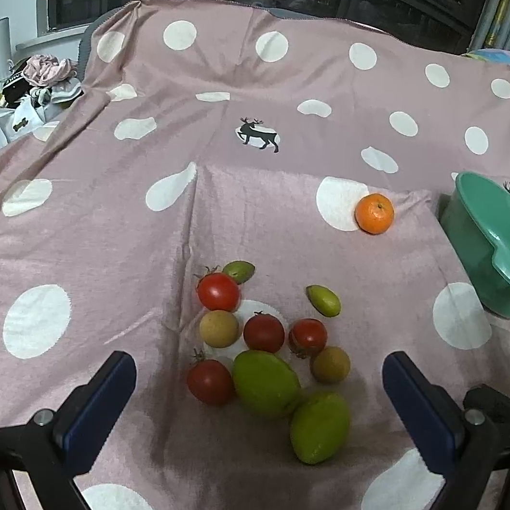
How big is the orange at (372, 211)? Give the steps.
Physical span ≈ 4.5 cm
Edges: (365, 195), (383, 233)
Span in the image = √((383 - 365)² + (233 - 195)²) = 42 px
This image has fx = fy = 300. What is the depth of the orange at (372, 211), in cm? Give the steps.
Distance from the camera = focal length · physical span / span in the image = 300 · 4.5 / 42 = 32.1 cm
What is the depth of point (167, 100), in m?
0.45
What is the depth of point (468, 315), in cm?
22.7
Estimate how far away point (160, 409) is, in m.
0.15
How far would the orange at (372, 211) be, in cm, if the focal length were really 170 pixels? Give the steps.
Distance from the camera = focal length · physical span / span in the image = 170 · 4.5 / 42 = 18.2 cm
